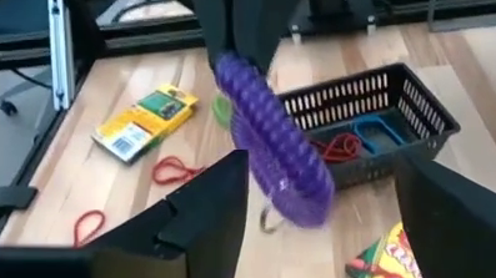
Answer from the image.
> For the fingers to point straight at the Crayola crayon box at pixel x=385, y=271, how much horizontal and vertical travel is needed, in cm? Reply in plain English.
It needs 6.7 cm to the right and 18.0 cm down.
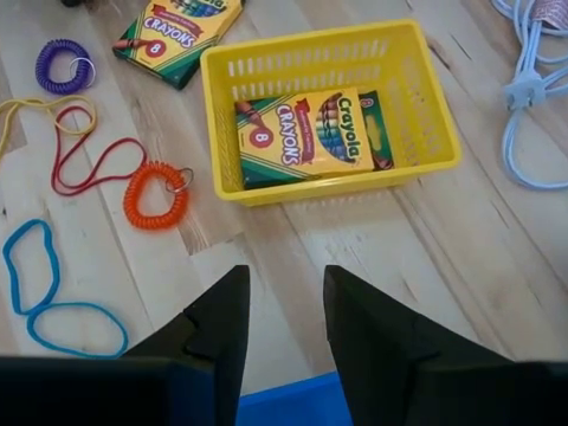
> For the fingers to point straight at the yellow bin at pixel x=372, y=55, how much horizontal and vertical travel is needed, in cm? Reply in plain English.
It needs 7.9 cm to the right and 6.7 cm up.
